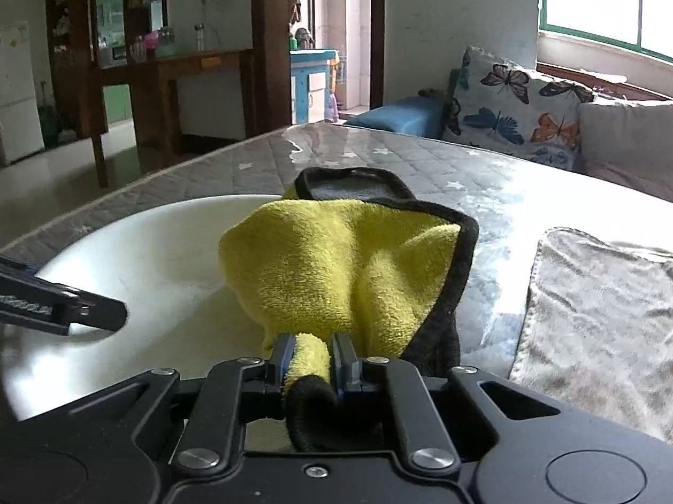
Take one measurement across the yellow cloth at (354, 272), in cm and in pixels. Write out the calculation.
Actual size ≈ 9.9 cm
Endpoints: (245, 311), (459, 235)
Size in the image = sqrt((459 - 245)^2 + (311 - 235)^2) = 227 px
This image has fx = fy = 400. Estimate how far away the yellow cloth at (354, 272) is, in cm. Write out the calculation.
Distance from the camera = focal length * actual size / size in the image = 400 * 9.9 / 227 = 17.4 cm
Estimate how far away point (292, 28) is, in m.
3.34
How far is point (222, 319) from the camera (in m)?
0.23
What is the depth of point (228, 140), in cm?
261.4
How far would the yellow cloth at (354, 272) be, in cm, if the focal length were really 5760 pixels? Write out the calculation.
Distance from the camera = focal length * actual size / size in the image = 5760 * 9.9 / 227 = 251.2 cm
